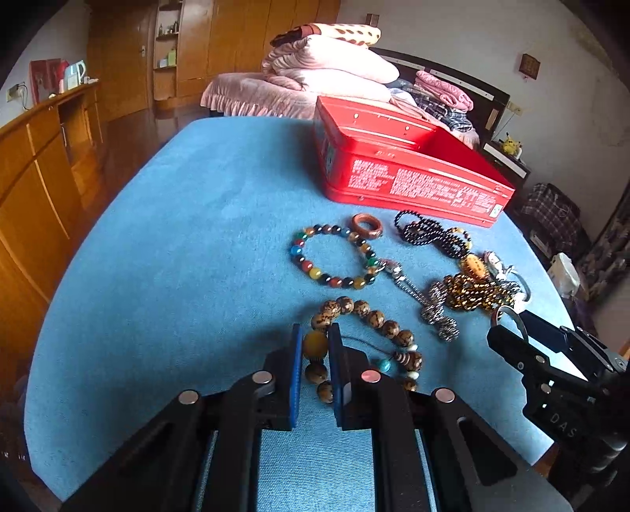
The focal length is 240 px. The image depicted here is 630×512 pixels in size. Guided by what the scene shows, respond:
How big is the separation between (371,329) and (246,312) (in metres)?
0.078

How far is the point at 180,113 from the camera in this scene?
7.332 ft

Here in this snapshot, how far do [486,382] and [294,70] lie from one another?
1.318 meters

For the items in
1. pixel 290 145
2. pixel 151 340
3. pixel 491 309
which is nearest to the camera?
pixel 151 340

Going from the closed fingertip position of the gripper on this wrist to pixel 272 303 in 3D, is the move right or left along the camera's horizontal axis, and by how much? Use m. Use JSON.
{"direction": "left", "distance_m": 0.026}

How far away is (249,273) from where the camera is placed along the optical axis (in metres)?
0.159

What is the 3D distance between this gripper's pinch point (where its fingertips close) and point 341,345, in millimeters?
38

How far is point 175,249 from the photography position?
0.161m

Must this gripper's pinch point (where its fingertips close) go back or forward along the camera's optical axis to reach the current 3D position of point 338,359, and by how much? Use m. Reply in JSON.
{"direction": "back", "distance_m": 0.046}

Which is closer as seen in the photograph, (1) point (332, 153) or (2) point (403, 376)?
(2) point (403, 376)

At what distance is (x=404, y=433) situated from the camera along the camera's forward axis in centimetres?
4.8

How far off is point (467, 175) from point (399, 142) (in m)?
0.231

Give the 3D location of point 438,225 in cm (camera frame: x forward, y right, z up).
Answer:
(20.4, 11.6, 4.0)

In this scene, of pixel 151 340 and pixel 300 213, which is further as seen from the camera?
pixel 300 213

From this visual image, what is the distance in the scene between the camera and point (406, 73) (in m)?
1.953

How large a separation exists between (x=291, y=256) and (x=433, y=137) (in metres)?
0.399

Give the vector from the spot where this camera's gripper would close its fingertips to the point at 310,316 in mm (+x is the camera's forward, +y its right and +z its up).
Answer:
(15, -3, 5)

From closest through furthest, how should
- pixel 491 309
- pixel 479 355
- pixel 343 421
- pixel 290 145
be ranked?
pixel 343 421 < pixel 479 355 < pixel 491 309 < pixel 290 145

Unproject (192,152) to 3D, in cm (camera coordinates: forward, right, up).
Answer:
(26.8, -16.4, 15.6)

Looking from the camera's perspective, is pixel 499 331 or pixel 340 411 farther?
pixel 499 331

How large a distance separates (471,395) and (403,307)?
3.24 inches

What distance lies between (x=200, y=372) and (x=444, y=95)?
1.960m

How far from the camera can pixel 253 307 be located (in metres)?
0.143

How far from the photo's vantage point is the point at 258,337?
131mm

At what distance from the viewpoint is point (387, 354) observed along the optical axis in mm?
136

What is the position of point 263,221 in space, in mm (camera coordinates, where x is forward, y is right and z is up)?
(195, -43, 39)

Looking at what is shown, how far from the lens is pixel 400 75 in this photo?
6.624ft
